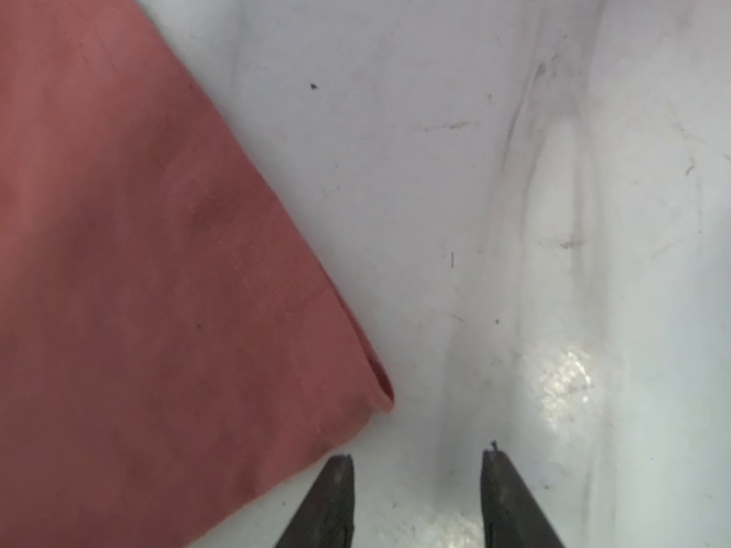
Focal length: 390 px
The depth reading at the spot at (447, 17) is 4.3 inches.
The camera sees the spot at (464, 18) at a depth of 4.3 inches.
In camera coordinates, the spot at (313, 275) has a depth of 4.7 inches.
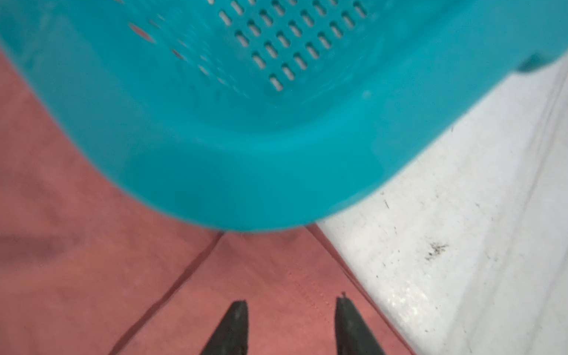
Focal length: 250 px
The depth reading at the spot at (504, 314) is 5.5 inches.
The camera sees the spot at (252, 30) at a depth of 5.7 inches.
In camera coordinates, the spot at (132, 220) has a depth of 5.6 inches.
